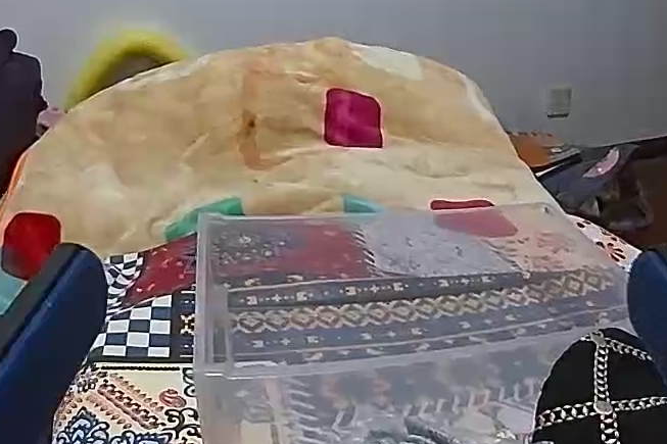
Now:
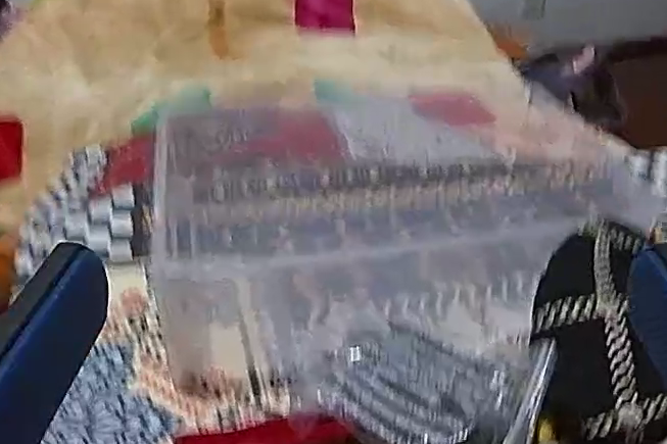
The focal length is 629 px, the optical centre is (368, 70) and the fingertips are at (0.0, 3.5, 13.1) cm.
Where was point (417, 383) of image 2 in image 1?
out of view
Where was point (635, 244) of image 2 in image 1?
[634, 351]
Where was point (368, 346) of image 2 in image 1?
out of view
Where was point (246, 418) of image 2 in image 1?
out of view
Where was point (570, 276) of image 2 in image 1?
[571, 379]
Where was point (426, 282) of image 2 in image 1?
[443, 387]
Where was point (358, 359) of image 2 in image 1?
out of view
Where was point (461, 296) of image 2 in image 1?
[476, 400]
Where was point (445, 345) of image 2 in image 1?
[455, 443]
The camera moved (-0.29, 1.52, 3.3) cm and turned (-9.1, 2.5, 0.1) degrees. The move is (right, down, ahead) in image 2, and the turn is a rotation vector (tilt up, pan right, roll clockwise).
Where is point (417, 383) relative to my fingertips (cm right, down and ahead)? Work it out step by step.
Same point in image 1: out of view, so can't triangulate
Depth ≈ 20.6 cm
Right of the camera ≈ 1.8 cm
Down from the camera ≈ 11.3 cm
From the fingertips = (right, down, depth) - fingertips = (1.8, 11.3, 20.6) - (0.0, 3.5, 13.1) = (1.8, 7.8, 7.5) cm
Would closing now pinch that exact spot? no
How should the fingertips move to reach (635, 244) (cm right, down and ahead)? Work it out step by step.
Same point in image 1: (634, 351)
Lens distortion: too large to triangulate
Depth ≈ 26.4 cm
Right of the camera ≈ 12.3 cm
Down from the camera ≈ 8.0 cm
From the fingertips = (right, down, depth) - fingertips = (12.3, 8.0, 26.4) - (0.0, 3.5, 13.1) = (12.3, 4.5, 13.3) cm
Would closing now pinch that exact spot? no
